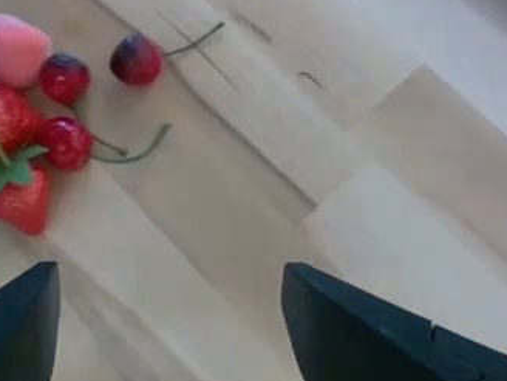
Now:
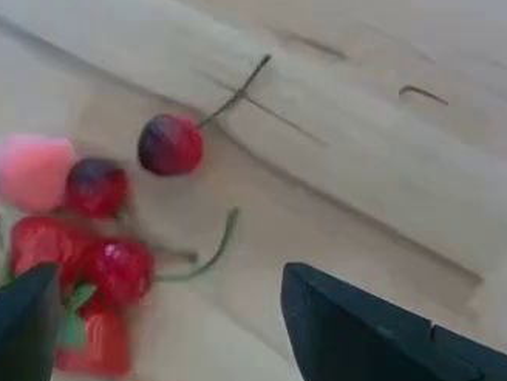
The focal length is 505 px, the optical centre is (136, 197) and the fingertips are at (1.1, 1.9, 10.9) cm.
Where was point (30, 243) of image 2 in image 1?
out of view
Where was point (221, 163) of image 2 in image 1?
[165, 89]
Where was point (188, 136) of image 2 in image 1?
[153, 58]
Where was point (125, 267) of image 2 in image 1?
[74, 142]
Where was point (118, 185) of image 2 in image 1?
[83, 80]
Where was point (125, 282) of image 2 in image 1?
[70, 153]
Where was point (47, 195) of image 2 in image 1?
[21, 73]
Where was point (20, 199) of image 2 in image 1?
out of view
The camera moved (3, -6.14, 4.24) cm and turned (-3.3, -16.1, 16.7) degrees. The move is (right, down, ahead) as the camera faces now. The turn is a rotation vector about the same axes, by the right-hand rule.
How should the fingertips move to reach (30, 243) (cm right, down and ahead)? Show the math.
In image 1: out of view, so can't triangulate
Depth by eye ≈ 18.6 cm
Right of the camera = (x - centre x) × depth / focal length = (30 - 136) × 18.6 / 505 = -3.9 cm
Down from the camera = (y - centre y) × depth / focal length = (243 - 197) × 18.6 / 505 = 1.7 cm
From the fingertips = (right, down, depth) - fingertips = (-3.9, 1.7, 18.6) - (1.1, 1.9, 10.9) = (-5.0, -0.2, 7.7) cm
Between the fingers? no
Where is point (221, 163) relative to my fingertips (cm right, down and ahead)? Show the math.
In image 1: (165, 89)
Lens distortion: small
Without the rotation = (165, 89) rotated by (3.3, 16.1, -16.7) degrees = (273, 27)
Disparity in y = 27 - 163 = -136 px
Pixels from centre = 27 - 197 = -170 px
Depth = (focal length × move down - pixels from centre × move ahead) / disparity = (505 × (-6.14) - (-170) × 4.24) / (-136) = (-3100.7 - (-720.8)) / (-136) = -2379.9 / (-136) = 17.5 cm
Right of the camera = (x - centre x) × depth / focal length = (221 - 136) × 17.5 / 505 = 2.9 cm
Down from the camera = (y - centre y) × depth / focal length = (163 - 197) × 17.5 / 505 = -1.2 cm
From the fingertips = (right, down, depth) - fingertips = (2.9, -1.2, 17.5) - (1.1, 1.9, 10.9) = (1.8, -3.1, 6.6) cm
Between the fingers? no
